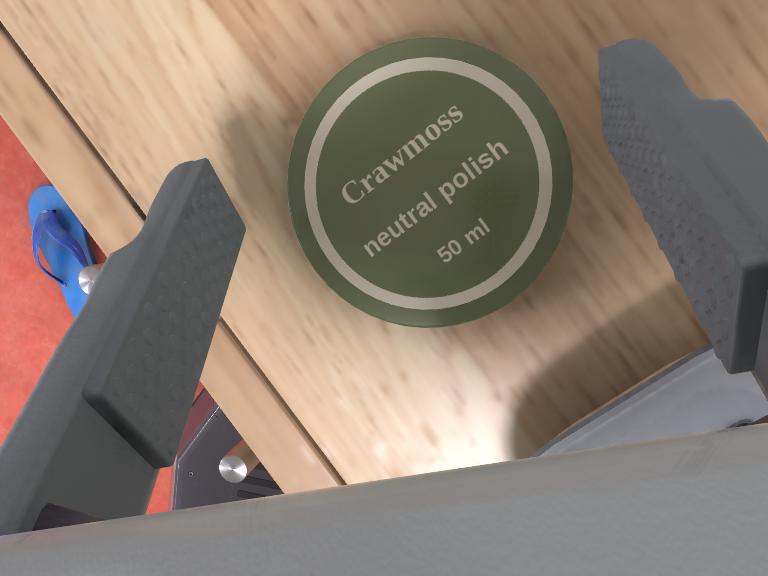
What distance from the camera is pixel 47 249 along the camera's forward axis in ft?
3.531

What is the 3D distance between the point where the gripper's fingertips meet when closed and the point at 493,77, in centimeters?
2.9

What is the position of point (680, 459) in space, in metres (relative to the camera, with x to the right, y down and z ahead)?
(0.022, 0.013, 0.045)

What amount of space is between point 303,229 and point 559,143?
6.9 cm

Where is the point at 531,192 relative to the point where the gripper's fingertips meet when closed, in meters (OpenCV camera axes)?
(0.033, 0.010, 0.009)

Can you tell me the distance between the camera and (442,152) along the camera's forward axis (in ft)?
0.503

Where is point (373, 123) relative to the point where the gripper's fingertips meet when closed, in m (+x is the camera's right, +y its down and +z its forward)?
(-0.007, -0.008, 0.013)

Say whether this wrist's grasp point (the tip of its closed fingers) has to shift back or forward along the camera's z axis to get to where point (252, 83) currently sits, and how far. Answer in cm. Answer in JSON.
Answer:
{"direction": "forward", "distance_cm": 2.7}

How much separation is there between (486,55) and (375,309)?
0.070 m

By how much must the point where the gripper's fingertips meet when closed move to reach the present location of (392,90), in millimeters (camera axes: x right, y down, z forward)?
(-2, -16, 11)

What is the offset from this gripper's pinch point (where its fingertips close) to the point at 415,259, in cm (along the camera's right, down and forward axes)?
(0.4, 2.7, 1.6)

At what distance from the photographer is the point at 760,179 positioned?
0.080 m

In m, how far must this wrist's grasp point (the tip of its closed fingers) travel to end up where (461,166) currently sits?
0.019

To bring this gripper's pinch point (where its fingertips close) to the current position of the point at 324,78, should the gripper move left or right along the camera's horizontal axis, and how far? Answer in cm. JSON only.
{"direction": "left", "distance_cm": 2.1}

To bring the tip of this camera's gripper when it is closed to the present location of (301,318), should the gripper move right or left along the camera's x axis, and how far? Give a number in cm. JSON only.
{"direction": "left", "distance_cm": 2.8}

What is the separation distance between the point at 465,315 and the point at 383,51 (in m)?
0.071

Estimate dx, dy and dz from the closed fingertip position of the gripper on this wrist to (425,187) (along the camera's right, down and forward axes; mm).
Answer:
(6, 8, 13)

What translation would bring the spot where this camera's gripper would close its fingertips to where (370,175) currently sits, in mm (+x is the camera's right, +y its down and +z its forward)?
(-8, 5, 15)

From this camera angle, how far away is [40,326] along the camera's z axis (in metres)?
1.117

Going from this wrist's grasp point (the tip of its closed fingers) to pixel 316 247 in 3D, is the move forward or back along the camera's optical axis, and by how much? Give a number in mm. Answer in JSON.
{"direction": "forward", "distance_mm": 21}
